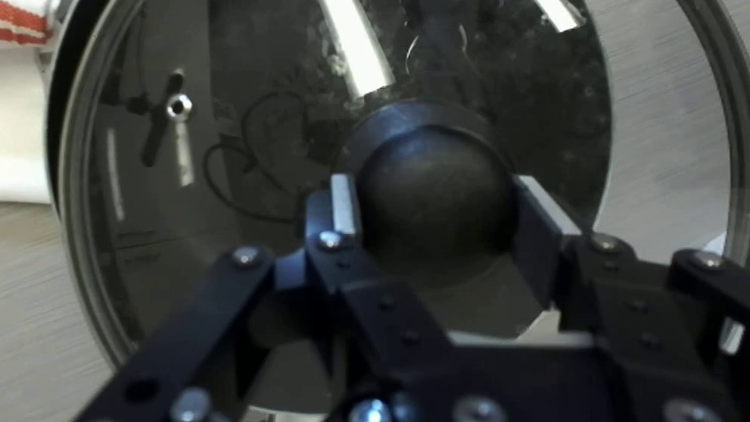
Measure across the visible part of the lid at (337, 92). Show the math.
True size ≈ 23.1 cm
Edges: (61, 136), (734, 30)
Size in the image = √((734 − 61)² + (136 − 30)²) = 681 px
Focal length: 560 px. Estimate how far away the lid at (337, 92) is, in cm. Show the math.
Depth = focal length × true size / size in the image = 560 × 23.1 / 681 = 19.0 cm
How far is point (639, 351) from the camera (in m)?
0.086
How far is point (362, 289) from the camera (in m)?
0.101
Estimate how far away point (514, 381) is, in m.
0.088
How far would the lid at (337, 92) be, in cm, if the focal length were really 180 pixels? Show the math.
Depth = focal length × true size / size in the image = 180 × 23.1 / 681 = 6.1 cm
